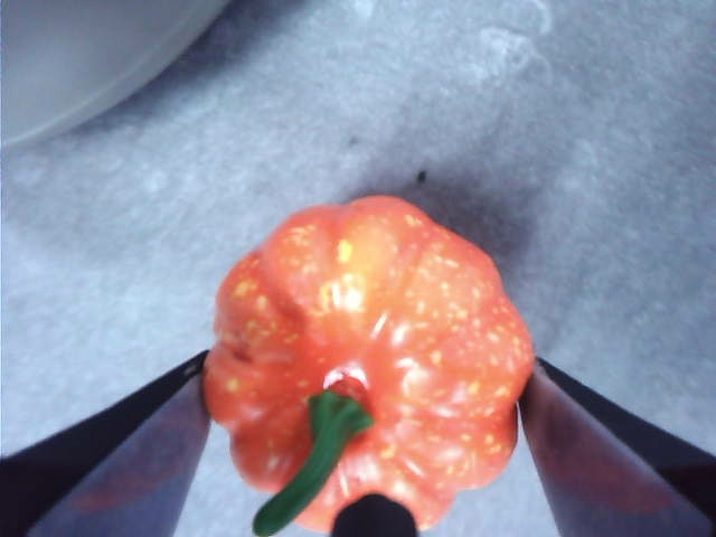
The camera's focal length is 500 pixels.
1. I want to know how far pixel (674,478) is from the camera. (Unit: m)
0.083 m
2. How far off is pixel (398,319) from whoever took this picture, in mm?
102 mm
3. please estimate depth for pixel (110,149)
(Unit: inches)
6.7 in
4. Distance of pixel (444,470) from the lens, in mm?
104 mm
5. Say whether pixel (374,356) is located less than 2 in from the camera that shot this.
No
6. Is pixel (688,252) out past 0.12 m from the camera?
Yes
